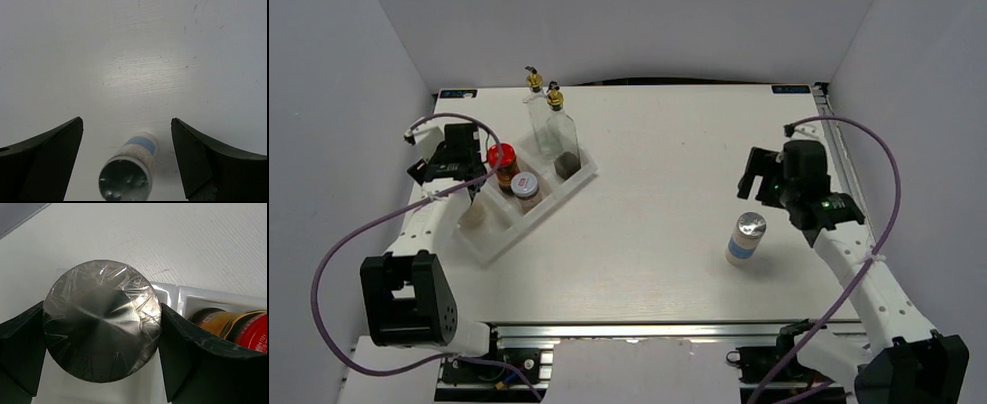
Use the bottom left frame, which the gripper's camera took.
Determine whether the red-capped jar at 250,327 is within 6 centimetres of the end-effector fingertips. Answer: no
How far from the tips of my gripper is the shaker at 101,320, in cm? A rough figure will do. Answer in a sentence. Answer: The separation between the fingertips and the shaker at 101,320 measures 3 centimetres.
